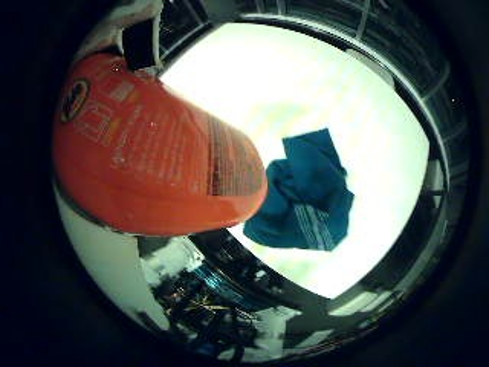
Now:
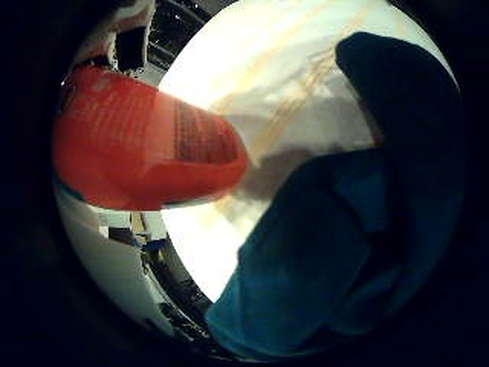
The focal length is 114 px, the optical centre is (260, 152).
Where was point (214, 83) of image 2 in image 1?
[241, 127]
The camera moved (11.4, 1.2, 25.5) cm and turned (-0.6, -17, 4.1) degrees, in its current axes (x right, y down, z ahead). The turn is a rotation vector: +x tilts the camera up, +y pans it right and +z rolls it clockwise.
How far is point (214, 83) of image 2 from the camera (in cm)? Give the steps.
Same point in image 1: (241, 127)
Lens distortion: too large to triangulate
Depth by eye ≈ 14.9 cm
